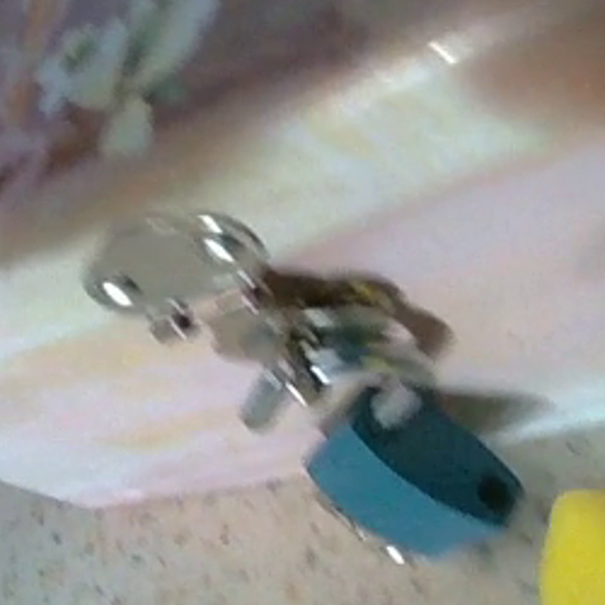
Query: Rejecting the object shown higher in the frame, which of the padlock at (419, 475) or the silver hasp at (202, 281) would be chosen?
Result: The padlock.
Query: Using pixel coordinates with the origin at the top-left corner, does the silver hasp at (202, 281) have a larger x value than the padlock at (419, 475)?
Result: No.
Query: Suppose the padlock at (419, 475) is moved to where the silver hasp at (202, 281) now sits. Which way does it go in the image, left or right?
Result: Left.
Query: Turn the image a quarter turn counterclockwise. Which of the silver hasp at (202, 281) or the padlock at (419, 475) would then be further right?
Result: The padlock.
